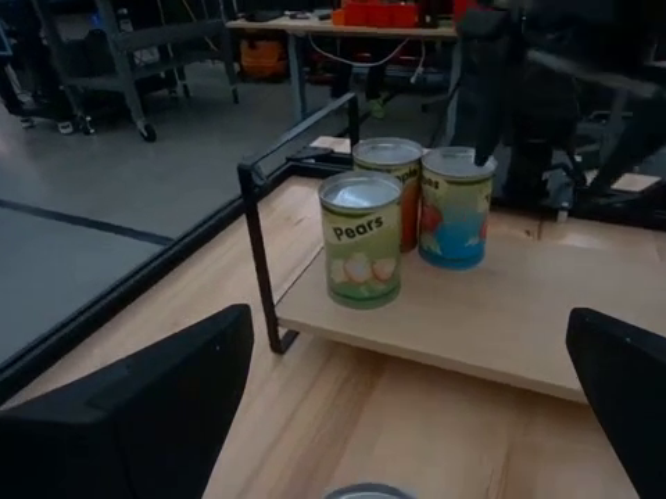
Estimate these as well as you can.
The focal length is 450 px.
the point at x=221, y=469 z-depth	320 mm.
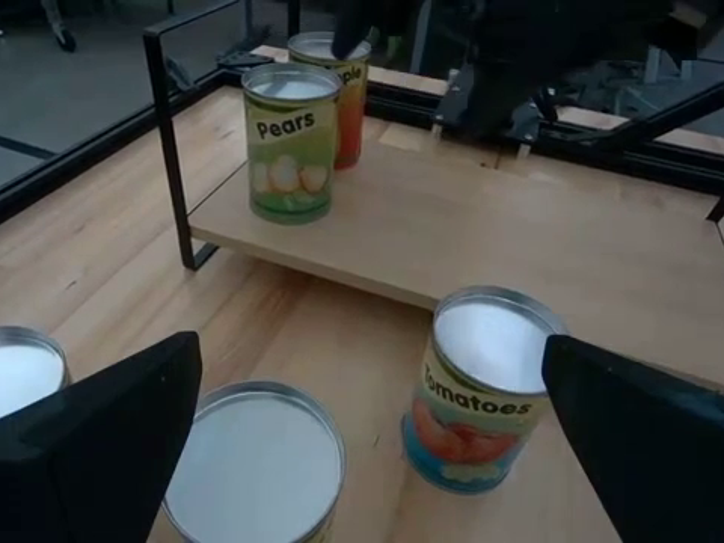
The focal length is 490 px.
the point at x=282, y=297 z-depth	375 mm.
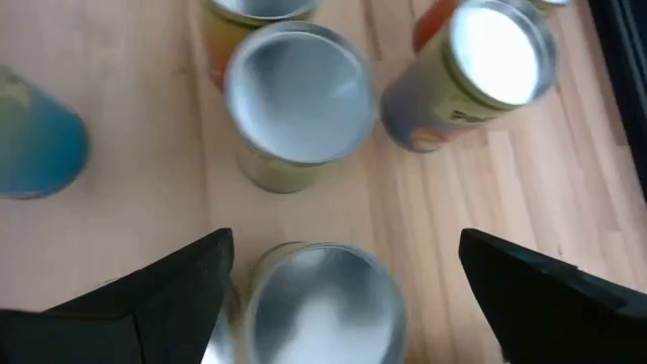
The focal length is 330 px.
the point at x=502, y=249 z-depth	87 mm.
